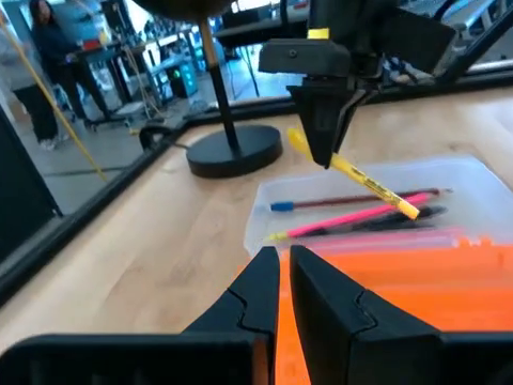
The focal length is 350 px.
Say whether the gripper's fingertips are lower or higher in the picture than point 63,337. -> In the picture, the gripper's fingertips appear higher than point 63,337.
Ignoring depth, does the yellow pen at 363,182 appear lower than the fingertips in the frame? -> No.
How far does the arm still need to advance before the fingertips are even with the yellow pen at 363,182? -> Approx. 19.8 centimetres.
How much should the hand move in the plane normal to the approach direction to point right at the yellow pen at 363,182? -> Move the gripper 9.2 centimetres right and 3.8 centimetres down.
